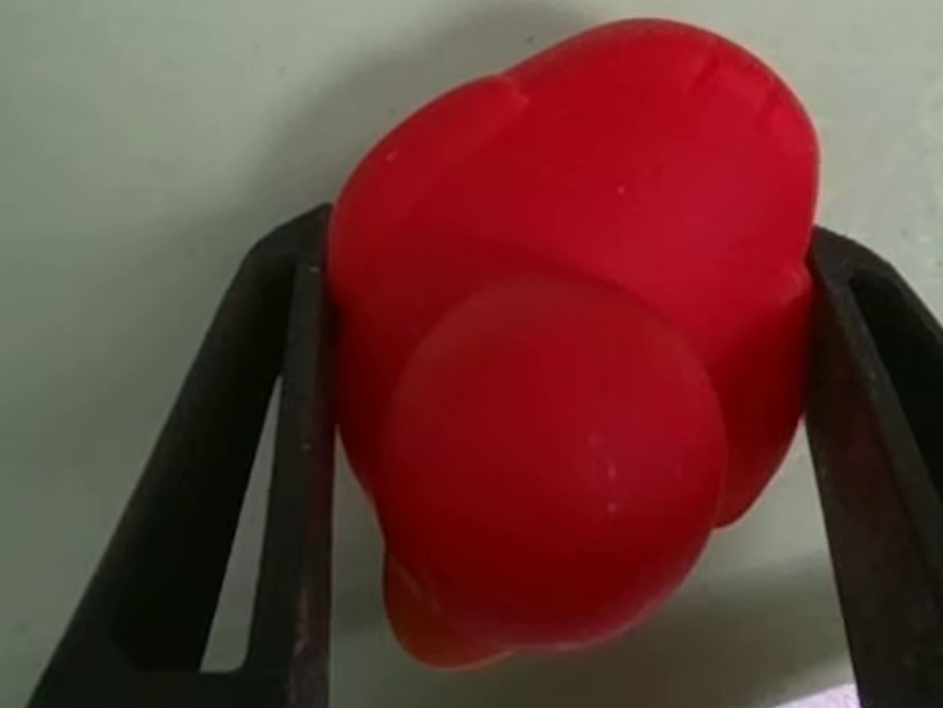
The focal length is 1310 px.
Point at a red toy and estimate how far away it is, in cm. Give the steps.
Position in the image: (576, 216)
Endpoints: (561, 43), (601, 638)
Size in the image = √((601 − 561)² + (638 − 43)²) = 596 px
True size ≈ 4.8 cm
Distance = focal length × true size ÷ size in the image = 1310 × 4.8 ÷ 596 = 10.6 cm
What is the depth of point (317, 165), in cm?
12.3
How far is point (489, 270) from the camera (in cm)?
10.2
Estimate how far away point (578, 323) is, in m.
0.095
